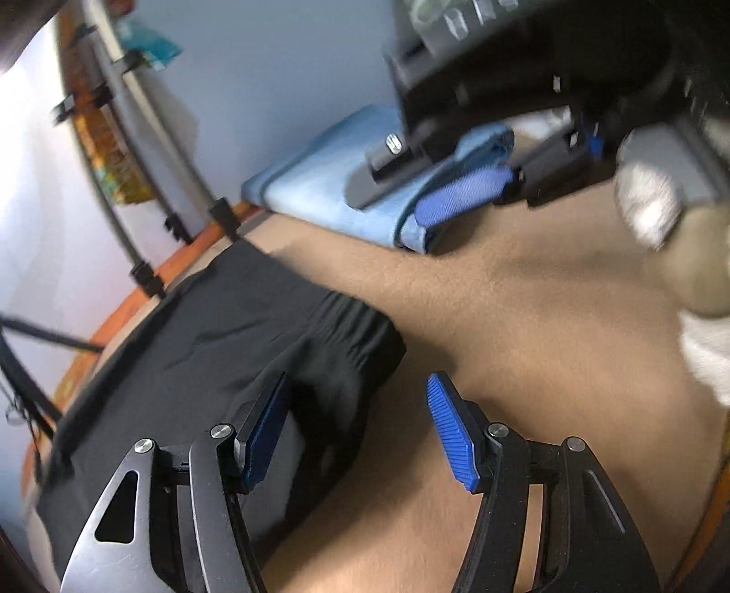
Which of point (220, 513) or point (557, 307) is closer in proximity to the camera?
point (220, 513)

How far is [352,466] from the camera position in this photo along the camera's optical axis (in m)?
0.12

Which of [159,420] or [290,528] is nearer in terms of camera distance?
[290,528]

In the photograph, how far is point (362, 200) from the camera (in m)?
0.11

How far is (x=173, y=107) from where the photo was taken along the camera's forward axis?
23.2 centimetres

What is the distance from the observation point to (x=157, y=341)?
0.613 ft

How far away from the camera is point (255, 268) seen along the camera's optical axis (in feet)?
0.67

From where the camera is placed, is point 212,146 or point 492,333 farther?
point 212,146

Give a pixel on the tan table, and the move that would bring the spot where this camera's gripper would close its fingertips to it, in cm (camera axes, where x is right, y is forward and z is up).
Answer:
(525, 329), offset (10.1, 1.5, 1.9)

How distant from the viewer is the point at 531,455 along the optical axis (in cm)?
6.1

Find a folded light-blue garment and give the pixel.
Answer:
(337,187)

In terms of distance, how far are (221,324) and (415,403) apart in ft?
0.46

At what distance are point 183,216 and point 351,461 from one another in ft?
1.22

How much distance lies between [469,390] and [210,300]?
0.19 meters

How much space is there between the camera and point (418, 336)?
0.16m

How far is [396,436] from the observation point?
0.13 metres

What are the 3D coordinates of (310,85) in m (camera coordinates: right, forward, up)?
(-0.078, 0.345, 0.352)

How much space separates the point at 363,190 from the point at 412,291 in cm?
9.1

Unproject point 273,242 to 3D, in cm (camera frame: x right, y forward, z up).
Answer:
(-8.4, 26.5, 6.1)
